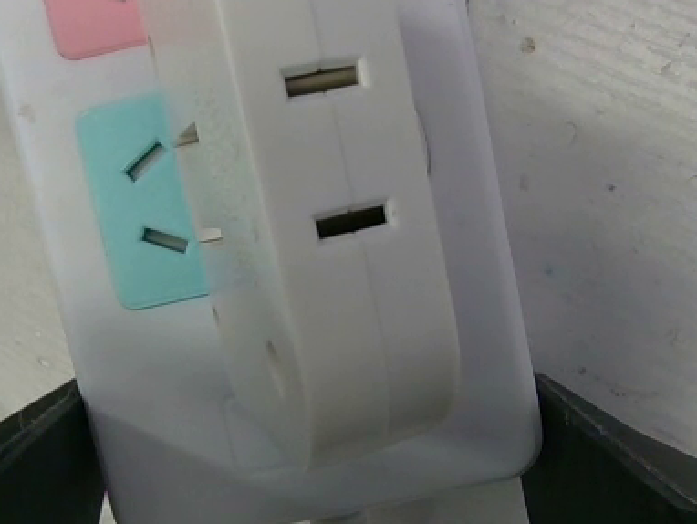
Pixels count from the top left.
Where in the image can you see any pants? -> Pants not found
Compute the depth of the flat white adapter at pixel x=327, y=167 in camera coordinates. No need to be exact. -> 0.08m
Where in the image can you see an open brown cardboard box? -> Not visible
